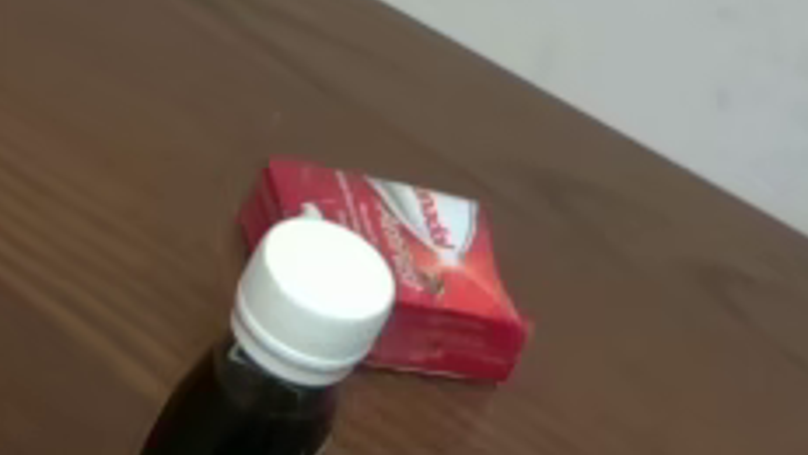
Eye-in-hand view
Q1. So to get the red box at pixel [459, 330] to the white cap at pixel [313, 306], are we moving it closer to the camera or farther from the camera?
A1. closer

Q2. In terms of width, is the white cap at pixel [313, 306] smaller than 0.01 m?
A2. no

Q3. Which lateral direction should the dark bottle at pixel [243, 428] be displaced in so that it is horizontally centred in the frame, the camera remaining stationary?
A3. right

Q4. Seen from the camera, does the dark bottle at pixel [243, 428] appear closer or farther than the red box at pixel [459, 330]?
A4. closer

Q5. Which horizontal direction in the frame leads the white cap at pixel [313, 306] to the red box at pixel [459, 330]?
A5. right

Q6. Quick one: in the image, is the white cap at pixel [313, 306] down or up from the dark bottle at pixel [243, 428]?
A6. up

